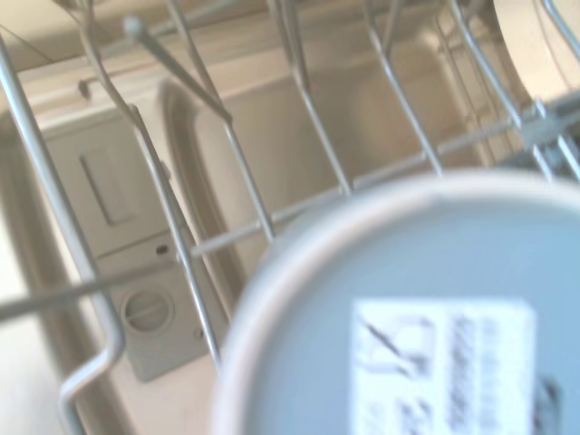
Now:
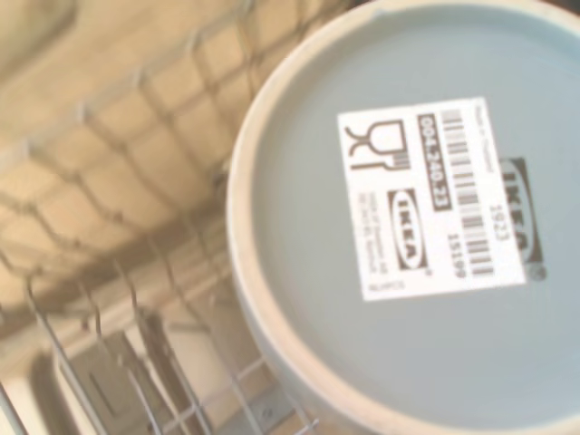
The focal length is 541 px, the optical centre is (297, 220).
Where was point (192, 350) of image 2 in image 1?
[239, 161]
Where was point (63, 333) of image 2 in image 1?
[55, 87]
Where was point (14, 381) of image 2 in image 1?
out of view
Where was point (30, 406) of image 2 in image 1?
out of view
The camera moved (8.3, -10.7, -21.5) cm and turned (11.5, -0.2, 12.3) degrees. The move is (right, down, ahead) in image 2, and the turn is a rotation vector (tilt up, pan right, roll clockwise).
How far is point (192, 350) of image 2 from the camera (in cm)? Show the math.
Same point in image 1: (239, 161)
Lens distortion: small
With the camera's turn undone = (239, 161) rotated by (-11.5, 0.2, -12.3) degrees = (241, 283)
Shift in y = 283 − 350 = -67 px
Pixels from centre = 283 − 220 = 63 px
Depth = (focal length × move down − pixels from centre × move ahead) ÷ shift = (541 × (-10.7) − 63 × (-21.5)) ÷ (-67) = (-5788.7 − (-1354.5)) ÷ (-67) = -4434.2 ÷ (-67) = 66.2 cm
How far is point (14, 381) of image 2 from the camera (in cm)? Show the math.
Same point in image 1: out of view, so can't triangulate
Depth by eye ≈ 61.1 cm
